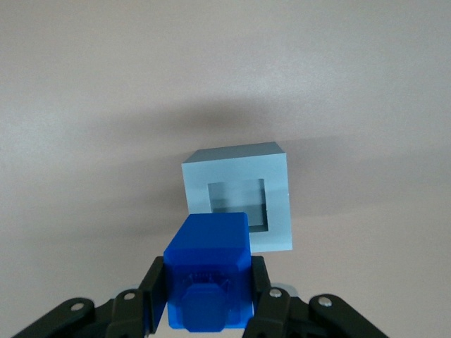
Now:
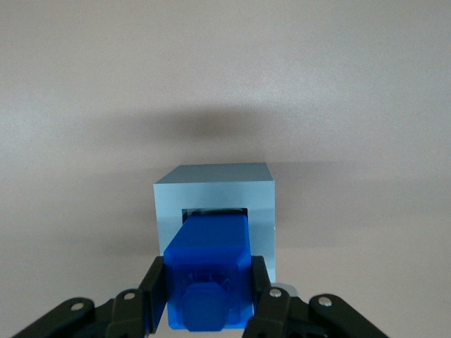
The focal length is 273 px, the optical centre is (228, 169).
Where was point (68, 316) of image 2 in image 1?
on the gripper
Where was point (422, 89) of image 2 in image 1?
[411, 64]
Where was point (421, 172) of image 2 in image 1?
[415, 140]
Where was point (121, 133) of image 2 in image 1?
[143, 125]
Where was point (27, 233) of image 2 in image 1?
[64, 222]
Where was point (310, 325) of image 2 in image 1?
on the gripper
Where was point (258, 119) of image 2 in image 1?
[266, 103]
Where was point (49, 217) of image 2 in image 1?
[83, 206]
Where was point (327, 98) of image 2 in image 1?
[326, 80]
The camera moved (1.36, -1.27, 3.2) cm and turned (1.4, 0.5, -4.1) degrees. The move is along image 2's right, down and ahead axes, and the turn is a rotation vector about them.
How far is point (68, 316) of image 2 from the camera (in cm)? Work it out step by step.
In image 1: it moves with the camera, so can't triangulate
Estimated depth ≈ 9.4 cm
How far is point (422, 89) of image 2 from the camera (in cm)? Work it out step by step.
In image 1: (411, 64)
Lens distortion: small
Corrected for the turn = (411, 64) rotated by (-1.4, -0.5, 4.1) degrees = (413, 85)
Disparity in x = 413 − 422 = -9 px, too small to triangulate
Estimated depth ≈ 25.3 cm
